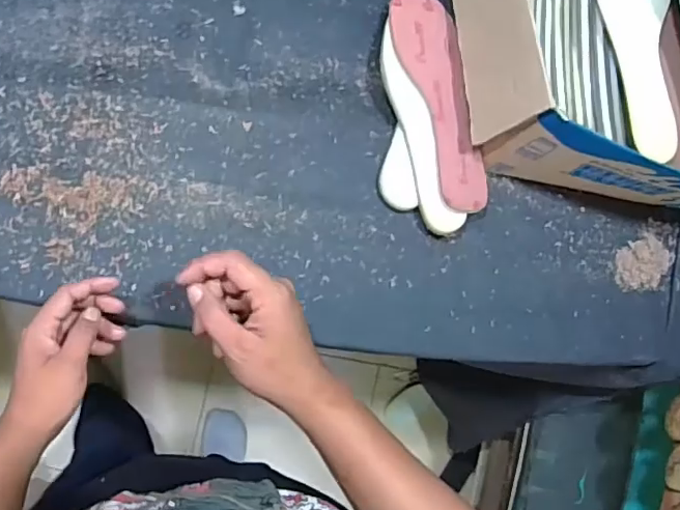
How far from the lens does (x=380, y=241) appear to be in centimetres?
66.5

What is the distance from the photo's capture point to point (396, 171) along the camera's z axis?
0.662 metres

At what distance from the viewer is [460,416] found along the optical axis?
1.291m

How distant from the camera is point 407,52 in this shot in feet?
2.185

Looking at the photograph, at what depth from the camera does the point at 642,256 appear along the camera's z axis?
0.743m

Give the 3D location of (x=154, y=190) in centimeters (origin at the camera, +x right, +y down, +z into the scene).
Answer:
(-18.3, -6.4, 61.1)

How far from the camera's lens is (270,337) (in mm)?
468

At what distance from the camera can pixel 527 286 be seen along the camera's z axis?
704 mm

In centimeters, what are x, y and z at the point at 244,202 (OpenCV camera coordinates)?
(-9.5, -5.3, 63.5)

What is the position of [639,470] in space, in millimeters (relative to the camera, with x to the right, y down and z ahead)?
(570, 369, 1018)

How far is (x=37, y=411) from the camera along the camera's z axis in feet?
1.482

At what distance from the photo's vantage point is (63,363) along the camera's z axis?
47.4 cm
